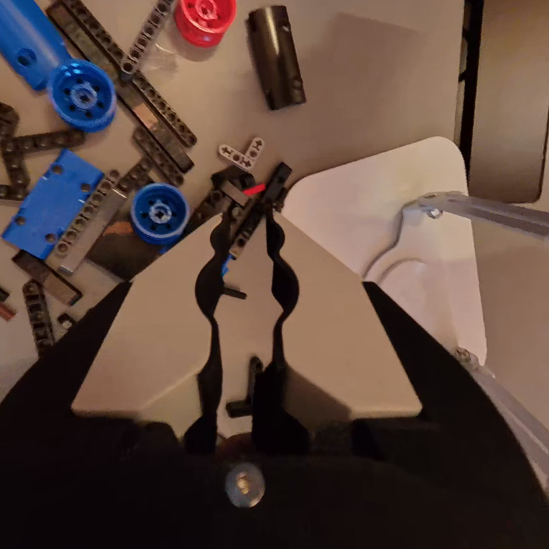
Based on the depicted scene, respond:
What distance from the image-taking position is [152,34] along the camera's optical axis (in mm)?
166

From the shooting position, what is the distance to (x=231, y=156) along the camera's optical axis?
0.203 meters

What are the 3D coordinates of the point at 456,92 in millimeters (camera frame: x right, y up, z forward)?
(142, 145, 270)

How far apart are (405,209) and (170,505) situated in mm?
254

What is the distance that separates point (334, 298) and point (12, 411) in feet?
0.239

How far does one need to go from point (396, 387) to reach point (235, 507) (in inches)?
1.50

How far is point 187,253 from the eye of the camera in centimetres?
10.3

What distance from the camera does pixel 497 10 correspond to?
271mm

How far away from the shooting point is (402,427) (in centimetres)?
6.5

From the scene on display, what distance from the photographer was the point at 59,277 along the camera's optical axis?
0.178m

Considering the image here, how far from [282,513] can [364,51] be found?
0.883ft

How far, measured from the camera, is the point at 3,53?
14.7cm

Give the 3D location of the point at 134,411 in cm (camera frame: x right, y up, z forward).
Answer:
(-2.6, -2.5, 6.3)

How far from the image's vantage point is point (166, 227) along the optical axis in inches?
7.48

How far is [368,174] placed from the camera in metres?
0.249

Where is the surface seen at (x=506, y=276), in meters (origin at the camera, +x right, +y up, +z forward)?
(0.214, 0.001, 0.338)
